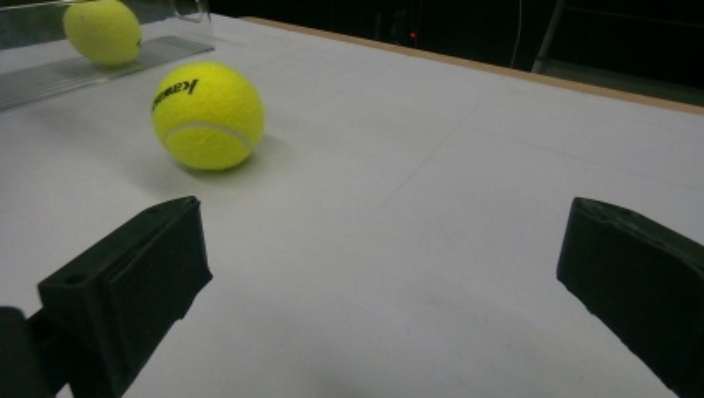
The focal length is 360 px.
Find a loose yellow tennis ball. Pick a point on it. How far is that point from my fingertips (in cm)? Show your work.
Where the fingertips would meet: pixel (379, 219), depth ≈ 11.2 cm
Loose yellow tennis ball: pixel (206, 116), depth ≈ 19.9 cm
Ahead = object depth - fingertip depth = 19.9 - 11.2 = 8.7 cm
Right of the fingertips ≈ -8.9 cm
Down from the fingertips ≈ -5.2 cm
Total distance = √(ahead² + right² + down²) = √(8.7² + (-8.9)² + (-5.2)²) = 13.5 cm
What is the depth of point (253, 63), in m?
0.411
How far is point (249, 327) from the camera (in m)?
0.148
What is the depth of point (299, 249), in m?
0.184
